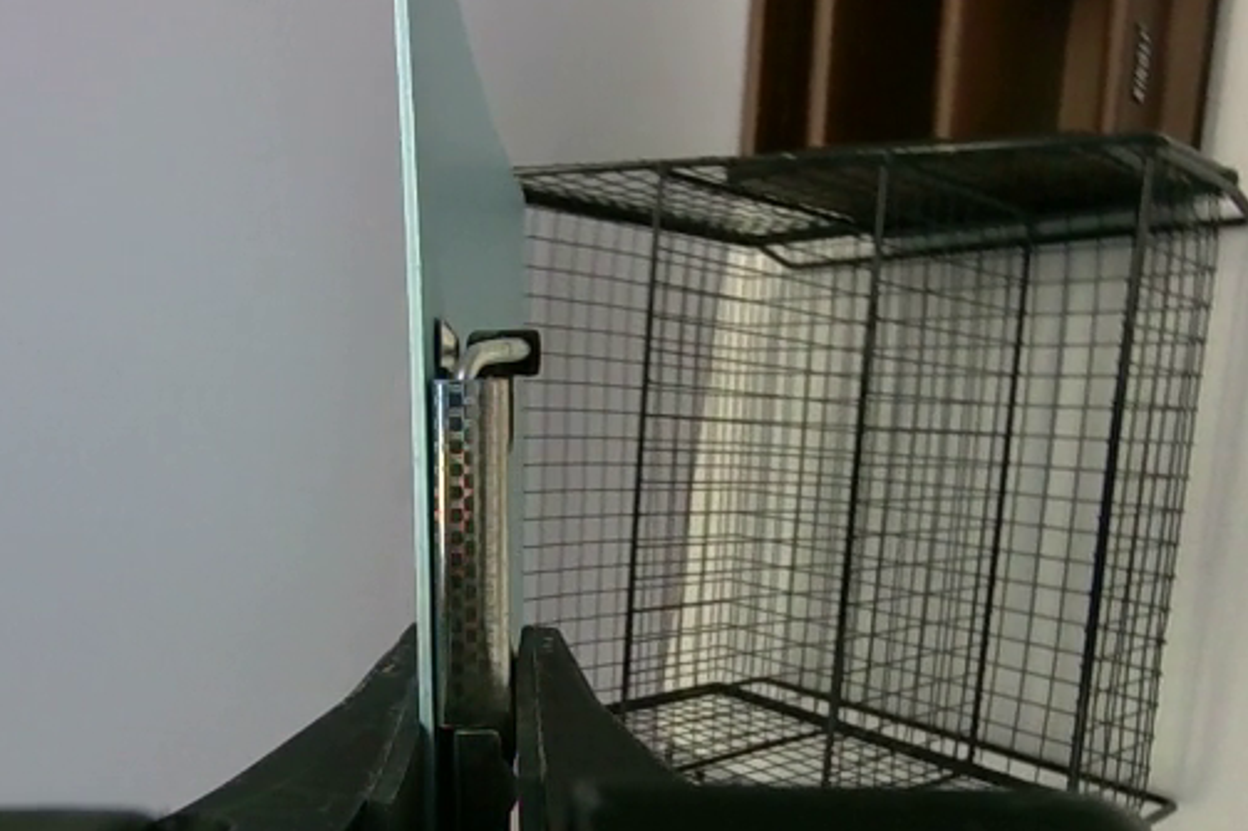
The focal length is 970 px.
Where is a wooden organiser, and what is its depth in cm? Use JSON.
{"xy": [886, 38], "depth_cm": 39.6}
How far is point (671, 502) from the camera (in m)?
0.605
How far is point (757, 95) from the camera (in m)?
0.406
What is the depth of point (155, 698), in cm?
44.0
